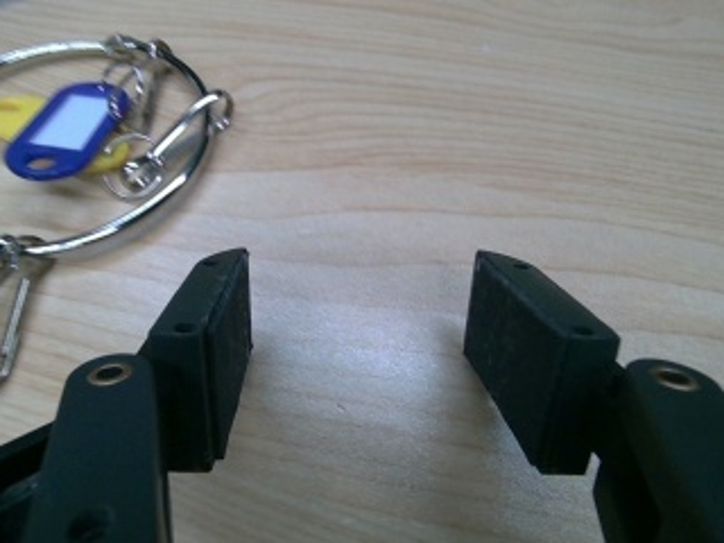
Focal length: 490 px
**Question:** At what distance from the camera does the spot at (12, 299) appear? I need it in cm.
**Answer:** 11.2

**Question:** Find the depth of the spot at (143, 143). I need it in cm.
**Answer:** 13.7

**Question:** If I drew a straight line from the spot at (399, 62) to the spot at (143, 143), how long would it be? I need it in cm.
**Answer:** 8.6

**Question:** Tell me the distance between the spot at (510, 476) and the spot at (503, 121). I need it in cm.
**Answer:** 10.1

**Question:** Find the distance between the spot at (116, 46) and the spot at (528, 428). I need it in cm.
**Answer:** 16.6

